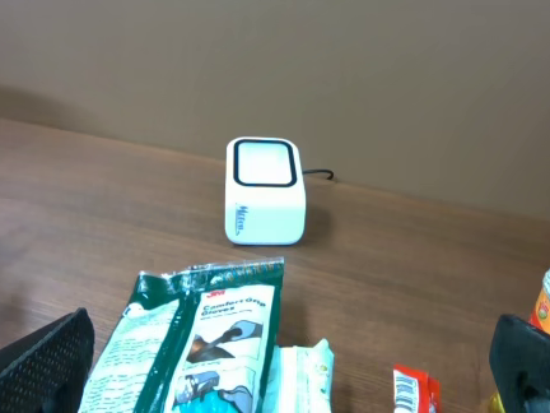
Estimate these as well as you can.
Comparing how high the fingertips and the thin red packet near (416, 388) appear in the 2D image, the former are higher.
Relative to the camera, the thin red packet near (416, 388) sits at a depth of 10.2 inches.
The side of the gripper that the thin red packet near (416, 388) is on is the right.
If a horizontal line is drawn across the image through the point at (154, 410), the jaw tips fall above it.
